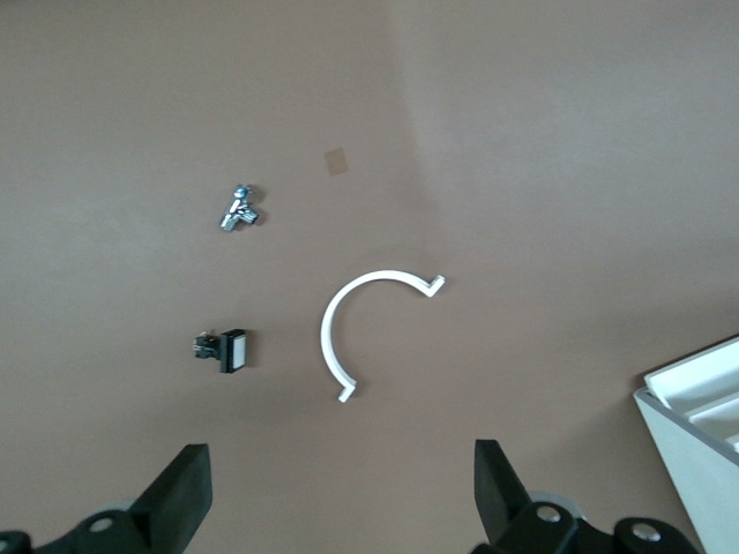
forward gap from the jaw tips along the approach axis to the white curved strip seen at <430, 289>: 0.375 metres
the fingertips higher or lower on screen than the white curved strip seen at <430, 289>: Lower
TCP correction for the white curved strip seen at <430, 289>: Right: 0.078 metres / up: 0.021 metres
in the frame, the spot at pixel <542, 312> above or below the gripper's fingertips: Above
